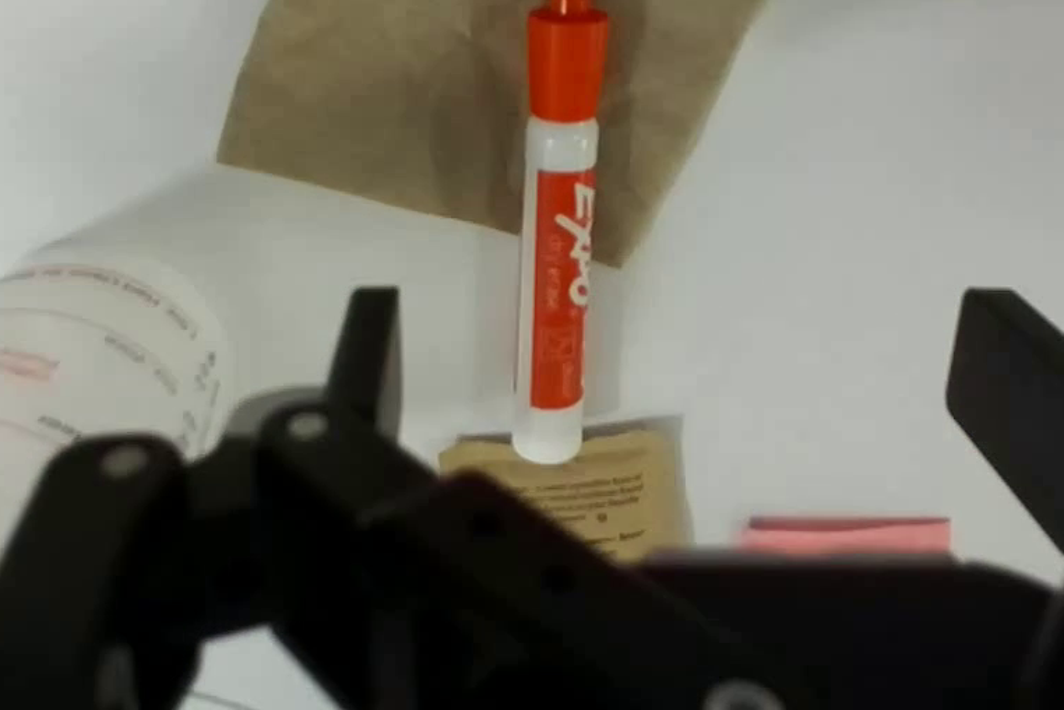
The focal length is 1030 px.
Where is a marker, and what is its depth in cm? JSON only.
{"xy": [569, 27], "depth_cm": 21.7}
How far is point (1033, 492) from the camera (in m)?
0.138
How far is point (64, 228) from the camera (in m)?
0.251
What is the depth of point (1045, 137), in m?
0.252
